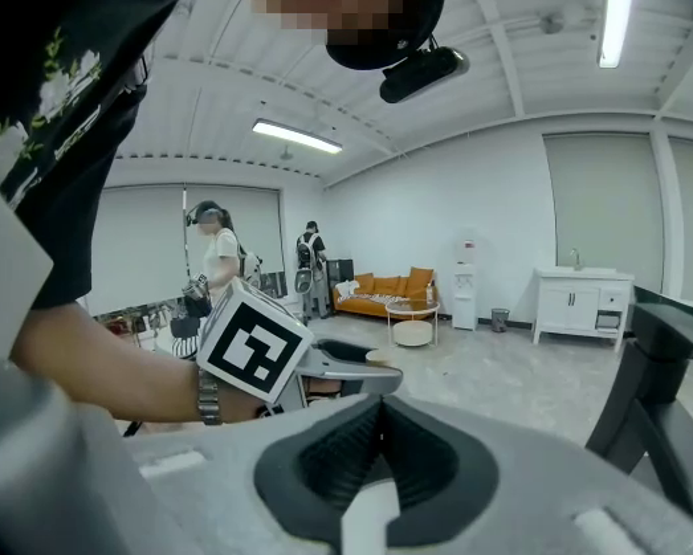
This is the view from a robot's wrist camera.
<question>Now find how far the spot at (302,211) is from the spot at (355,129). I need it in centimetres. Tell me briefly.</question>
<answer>My estimate is 239 cm.</answer>
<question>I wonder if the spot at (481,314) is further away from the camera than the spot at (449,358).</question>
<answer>Yes</answer>
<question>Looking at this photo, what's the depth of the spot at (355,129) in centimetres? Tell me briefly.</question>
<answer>Looks like 264 cm.</answer>
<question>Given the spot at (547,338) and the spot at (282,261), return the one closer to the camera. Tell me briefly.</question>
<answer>Going with the spot at (547,338).</answer>
